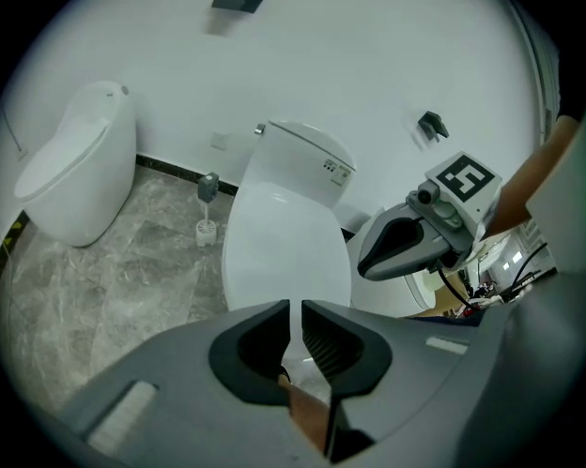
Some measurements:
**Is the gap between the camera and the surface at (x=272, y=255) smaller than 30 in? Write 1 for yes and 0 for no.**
1

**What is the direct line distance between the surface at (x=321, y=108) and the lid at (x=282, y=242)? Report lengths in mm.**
Straight line: 692 mm.

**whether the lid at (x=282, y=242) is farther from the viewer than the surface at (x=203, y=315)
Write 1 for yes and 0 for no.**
0

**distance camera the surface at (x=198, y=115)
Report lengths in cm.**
Its depth is about 54.1 cm.

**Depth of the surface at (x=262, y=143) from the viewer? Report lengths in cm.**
Estimated at 41.4 cm.

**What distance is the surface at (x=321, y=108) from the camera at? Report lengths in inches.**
I'd say 21.7 in.

